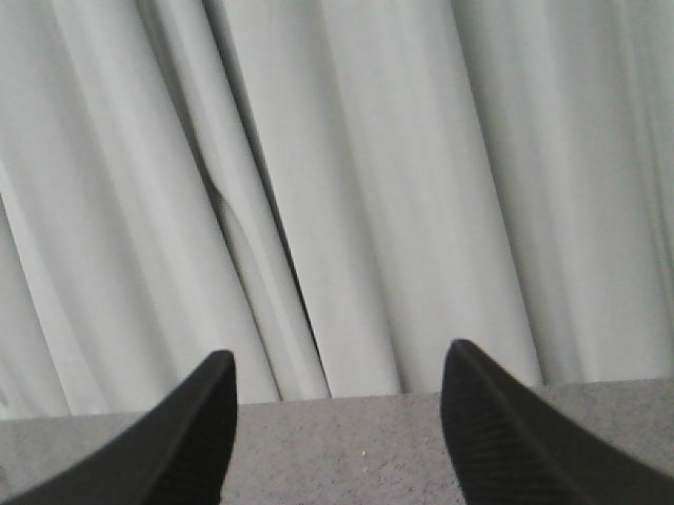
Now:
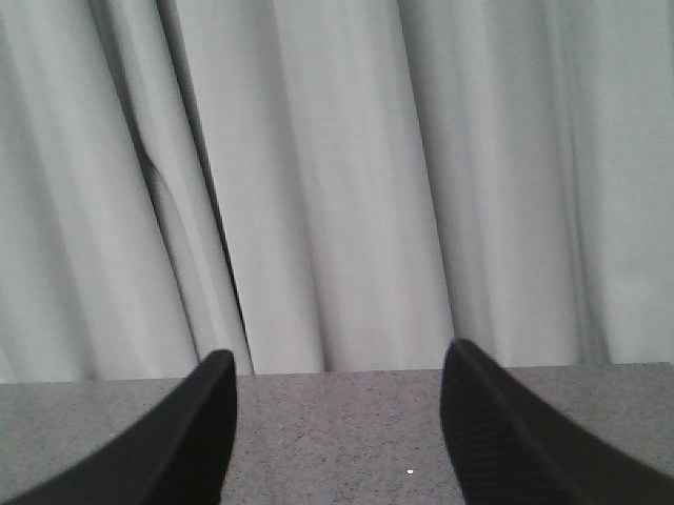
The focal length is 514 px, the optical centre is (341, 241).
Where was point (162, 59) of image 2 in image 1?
[222, 94]
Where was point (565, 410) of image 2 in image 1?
[664, 427]
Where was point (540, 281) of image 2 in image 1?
[627, 288]
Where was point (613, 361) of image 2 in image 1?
out of view
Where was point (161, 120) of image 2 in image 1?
[225, 153]
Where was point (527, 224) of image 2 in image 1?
[607, 229]
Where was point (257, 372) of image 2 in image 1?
[334, 396]
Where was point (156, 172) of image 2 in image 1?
[222, 199]
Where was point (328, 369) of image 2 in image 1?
[404, 389]
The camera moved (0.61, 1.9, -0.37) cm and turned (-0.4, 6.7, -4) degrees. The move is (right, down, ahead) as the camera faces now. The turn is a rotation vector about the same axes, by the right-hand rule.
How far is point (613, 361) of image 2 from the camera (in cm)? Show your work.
In image 1: out of view, so can't triangulate
Depth ≈ 59.2 cm
